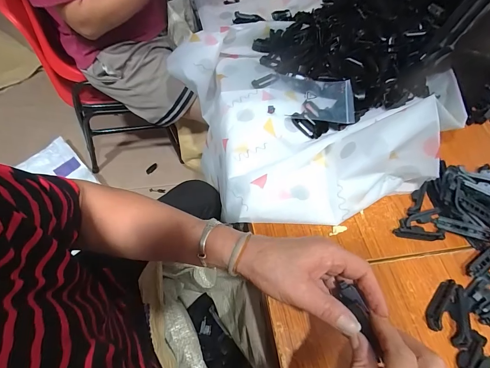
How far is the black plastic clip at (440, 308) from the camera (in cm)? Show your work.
Opposite edges: (448, 279), (430, 329)
Real size ≈ 6.9 cm
Size in the image = √((448 - 430)² + (329 - 279)²) = 53 px
Focal length ≈ 280 px
Distance from the camera = focal length × real size / size in the image = 280 × 6.9 / 53 = 36.5 cm
